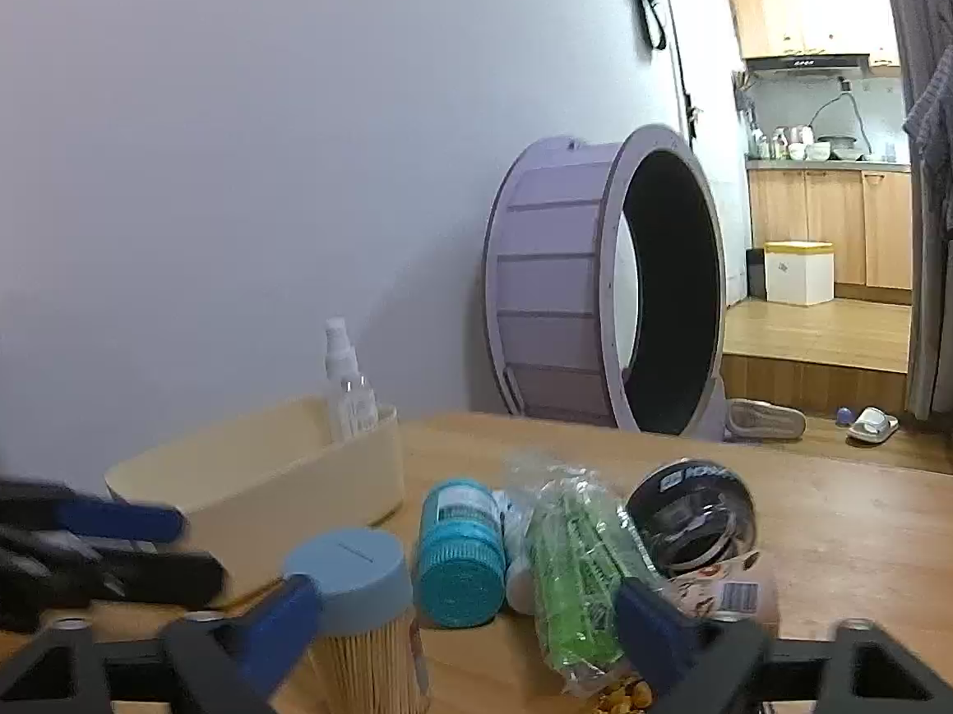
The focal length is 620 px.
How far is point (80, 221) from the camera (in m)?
0.74
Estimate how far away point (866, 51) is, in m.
2.43
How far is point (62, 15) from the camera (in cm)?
60.7
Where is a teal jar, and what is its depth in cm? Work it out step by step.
Pixel: (463, 563)
Opposite edges: (418, 553), (503, 553)
Apparent span = 503 − 418 = 85 px
Actual span ≈ 4.4 cm
Depth = focal length × actual span / apparent span = 620 × 4.4 / 85 = 32.1 cm
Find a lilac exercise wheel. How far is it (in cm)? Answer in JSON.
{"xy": [550, 251], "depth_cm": 116.5}
